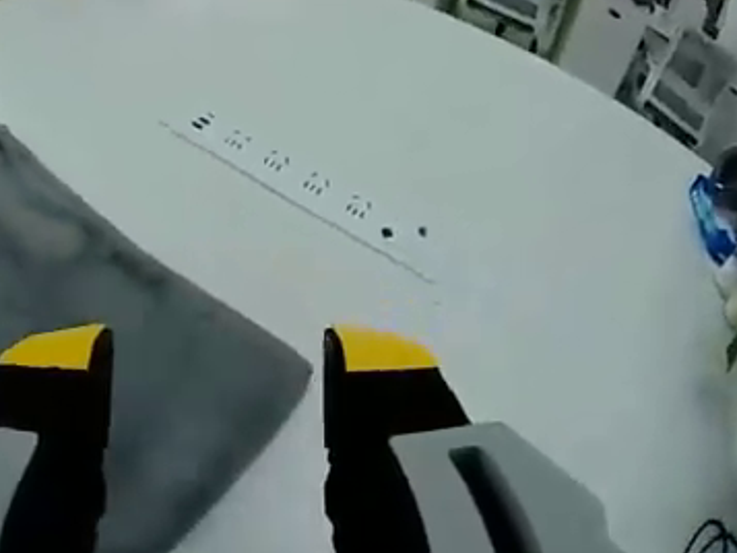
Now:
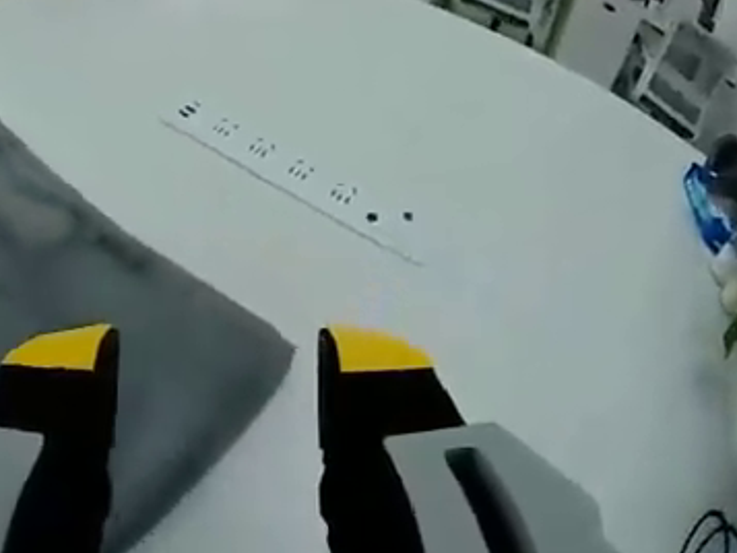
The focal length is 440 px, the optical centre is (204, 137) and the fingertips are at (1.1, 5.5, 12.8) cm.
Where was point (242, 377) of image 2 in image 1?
[257, 399]
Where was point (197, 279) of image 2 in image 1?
[213, 299]
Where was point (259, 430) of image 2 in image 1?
[273, 452]
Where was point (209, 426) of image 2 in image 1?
[224, 448]
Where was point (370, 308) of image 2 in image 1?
[382, 323]
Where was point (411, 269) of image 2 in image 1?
[424, 286]
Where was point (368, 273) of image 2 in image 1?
[382, 289]
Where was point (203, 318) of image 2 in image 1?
[218, 338]
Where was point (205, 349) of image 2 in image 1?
[220, 372]
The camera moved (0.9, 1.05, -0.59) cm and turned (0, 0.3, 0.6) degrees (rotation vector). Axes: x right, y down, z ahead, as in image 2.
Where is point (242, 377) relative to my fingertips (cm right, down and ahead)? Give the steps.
Same point in image 1: (257, 399)
Lens distortion: too large to triangulate
Estimated depth ≈ 22.4 cm
Right of the camera ≈ 2.2 cm
Down from the camera ≈ 13.8 cm
From the fingertips = (right, down, depth) − fingertips = (2.2, 13.8, 22.4) − (1.1, 5.5, 12.8) = (1.1, 8.3, 9.6) cm
Between the fingers? no
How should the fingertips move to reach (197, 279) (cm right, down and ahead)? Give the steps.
Same point in image 1: (213, 299)
Lens distortion: too large to triangulate
Estimated depth ≈ 27.1 cm
Right of the camera ≈ -0.5 cm
Down from the camera ≈ 9.1 cm
From the fingertips = (right, down, depth) − fingertips = (-0.5, 9.1, 27.1) − (1.1, 5.5, 12.8) = (-1.6, 3.6, 14.3) cm
Between the fingers? no
